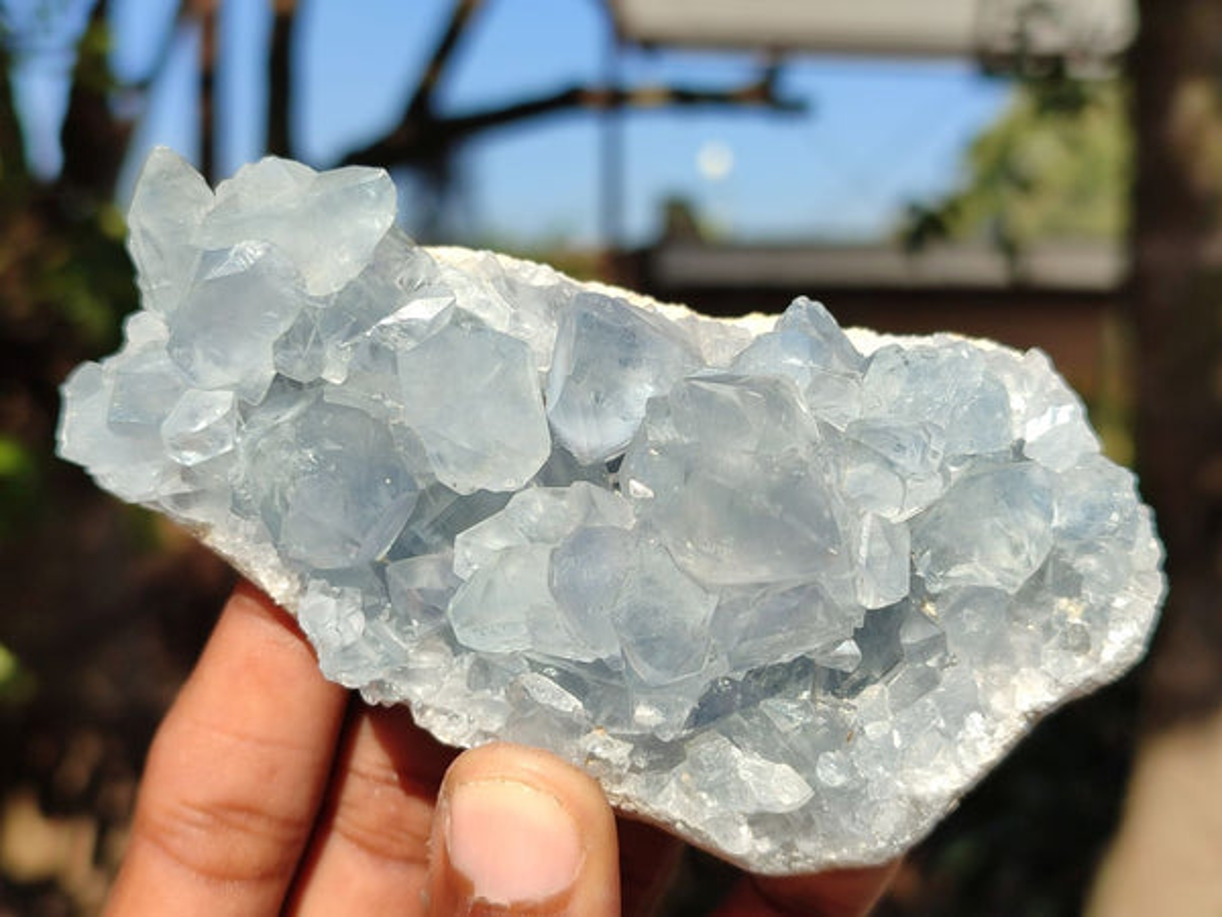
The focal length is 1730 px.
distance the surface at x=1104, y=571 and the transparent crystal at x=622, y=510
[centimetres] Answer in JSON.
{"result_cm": 5.5}
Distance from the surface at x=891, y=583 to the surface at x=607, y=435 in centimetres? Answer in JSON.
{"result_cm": 3.4}
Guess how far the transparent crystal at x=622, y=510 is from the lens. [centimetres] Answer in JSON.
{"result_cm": 18.2}
